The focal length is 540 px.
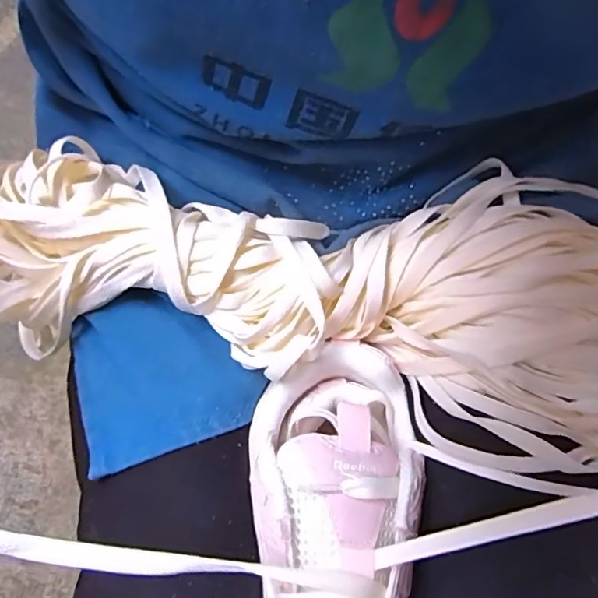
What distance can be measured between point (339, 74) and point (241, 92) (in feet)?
0.15

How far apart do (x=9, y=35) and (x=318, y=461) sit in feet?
3.57

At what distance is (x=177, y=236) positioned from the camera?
26.5 cm

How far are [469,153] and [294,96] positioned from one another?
0.10 m

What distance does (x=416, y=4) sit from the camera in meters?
0.20

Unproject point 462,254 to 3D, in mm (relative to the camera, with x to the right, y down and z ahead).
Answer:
(81, -22, 266)

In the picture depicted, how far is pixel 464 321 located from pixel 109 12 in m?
0.21

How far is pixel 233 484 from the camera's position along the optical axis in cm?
26.7

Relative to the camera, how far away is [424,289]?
273 millimetres

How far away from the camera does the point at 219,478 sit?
0.27 metres

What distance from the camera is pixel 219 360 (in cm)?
28.4

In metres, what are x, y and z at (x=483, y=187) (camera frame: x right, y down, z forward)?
(0.093, -0.056, 0.274)

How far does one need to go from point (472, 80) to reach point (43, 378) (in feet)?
2.07

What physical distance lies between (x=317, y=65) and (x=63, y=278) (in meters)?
0.16

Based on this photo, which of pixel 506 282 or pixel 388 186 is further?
pixel 388 186

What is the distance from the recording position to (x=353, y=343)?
28.9cm

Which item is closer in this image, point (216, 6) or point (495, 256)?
point (216, 6)

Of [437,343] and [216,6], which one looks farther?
[437,343]

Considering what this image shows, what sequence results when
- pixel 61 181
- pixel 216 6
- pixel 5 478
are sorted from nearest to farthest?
pixel 216 6 < pixel 61 181 < pixel 5 478

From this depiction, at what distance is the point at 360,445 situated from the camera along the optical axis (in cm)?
24.8

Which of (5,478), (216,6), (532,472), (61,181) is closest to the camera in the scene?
(216,6)

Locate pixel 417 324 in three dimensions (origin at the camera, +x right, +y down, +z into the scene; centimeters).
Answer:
(6.1, 1.3, 27.7)

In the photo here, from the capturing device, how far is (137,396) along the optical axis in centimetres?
27.2
